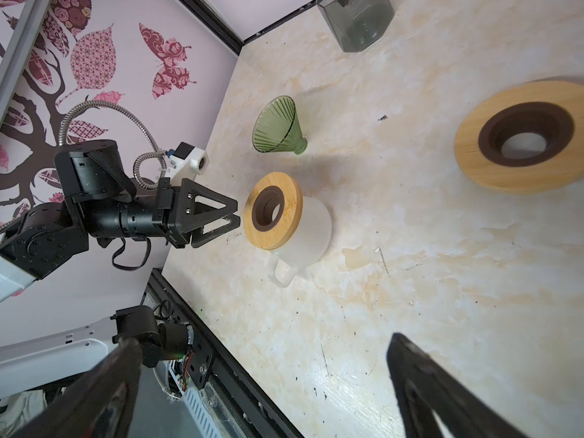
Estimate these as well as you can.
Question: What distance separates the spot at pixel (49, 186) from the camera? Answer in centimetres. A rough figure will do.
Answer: roughly 53 cm

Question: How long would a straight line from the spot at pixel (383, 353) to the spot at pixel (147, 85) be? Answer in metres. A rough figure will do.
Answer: roughly 0.78 m

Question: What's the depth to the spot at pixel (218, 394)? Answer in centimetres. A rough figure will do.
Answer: roughly 43 cm

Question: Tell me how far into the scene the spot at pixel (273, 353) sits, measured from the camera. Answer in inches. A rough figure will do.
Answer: roughly 15 in

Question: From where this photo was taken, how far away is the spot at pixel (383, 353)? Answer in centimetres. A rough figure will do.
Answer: roughly 30 cm

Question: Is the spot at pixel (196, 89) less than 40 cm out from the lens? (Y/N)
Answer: N

